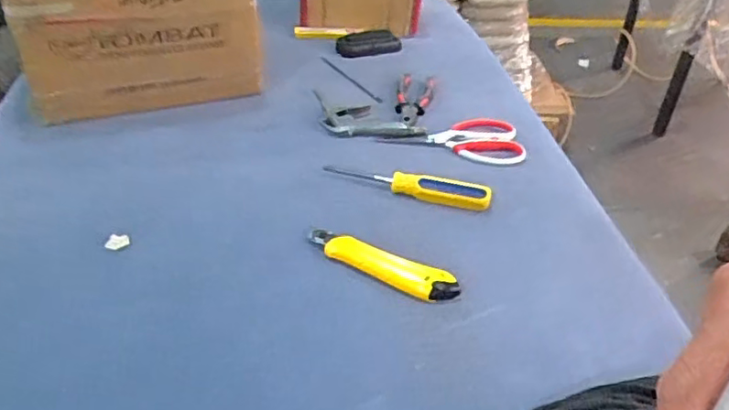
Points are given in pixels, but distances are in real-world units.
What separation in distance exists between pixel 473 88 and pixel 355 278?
481 millimetres

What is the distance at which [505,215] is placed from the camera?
2.382 ft

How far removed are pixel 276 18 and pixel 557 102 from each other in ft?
5.21

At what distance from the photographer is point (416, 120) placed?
2.846 ft

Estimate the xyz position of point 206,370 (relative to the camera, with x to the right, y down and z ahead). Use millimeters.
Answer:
(-137, 144, 538)

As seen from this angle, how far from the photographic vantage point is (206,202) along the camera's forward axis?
2.281 ft

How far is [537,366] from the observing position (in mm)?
543

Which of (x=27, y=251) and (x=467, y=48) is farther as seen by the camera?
(x=467, y=48)

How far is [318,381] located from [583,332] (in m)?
0.26

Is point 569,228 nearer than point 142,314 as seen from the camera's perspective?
No

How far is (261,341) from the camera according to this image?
0.56m

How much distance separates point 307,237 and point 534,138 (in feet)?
1.24

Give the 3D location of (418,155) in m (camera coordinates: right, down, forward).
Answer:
(0.069, -0.065, 0.801)

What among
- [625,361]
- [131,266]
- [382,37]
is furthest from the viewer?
[382,37]

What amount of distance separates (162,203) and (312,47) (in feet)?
1.53

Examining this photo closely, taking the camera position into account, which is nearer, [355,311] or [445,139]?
[355,311]

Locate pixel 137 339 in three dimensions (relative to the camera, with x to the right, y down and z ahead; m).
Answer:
(-0.204, 0.122, 0.557)

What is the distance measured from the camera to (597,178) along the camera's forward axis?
2233mm

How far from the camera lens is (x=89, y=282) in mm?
602

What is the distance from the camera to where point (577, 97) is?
2687 mm

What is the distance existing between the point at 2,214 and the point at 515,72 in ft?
6.31

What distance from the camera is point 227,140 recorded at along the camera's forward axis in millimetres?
798

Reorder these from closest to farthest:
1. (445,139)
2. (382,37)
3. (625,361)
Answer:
(625,361) → (445,139) → (382,37)
